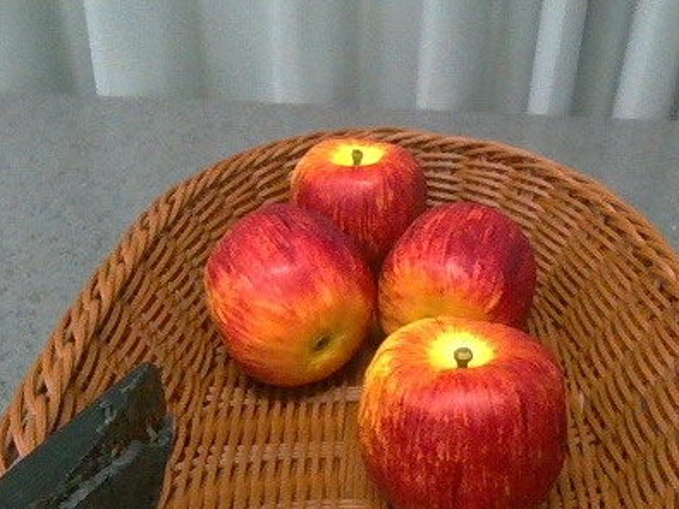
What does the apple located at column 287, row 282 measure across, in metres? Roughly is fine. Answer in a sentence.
Side to side, the width of the apple located at column 287, row 282 is about 0.07 m.
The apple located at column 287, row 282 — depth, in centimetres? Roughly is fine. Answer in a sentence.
The distance between the lens and the apple located at column 287, row 282 is 26 cm.
